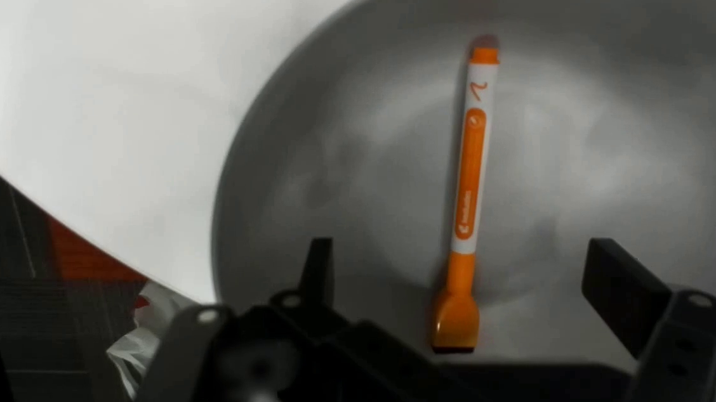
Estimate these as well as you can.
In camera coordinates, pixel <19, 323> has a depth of 44.2 inches.
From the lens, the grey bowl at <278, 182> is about 5.6 inches away.
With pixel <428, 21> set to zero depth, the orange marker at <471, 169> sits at 0.9 inches.
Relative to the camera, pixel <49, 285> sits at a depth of 42.7 inches.
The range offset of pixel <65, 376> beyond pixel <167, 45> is 39.5 inches.
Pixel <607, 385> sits 3.4 inches from the camera.
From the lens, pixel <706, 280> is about 6.4 inches away.
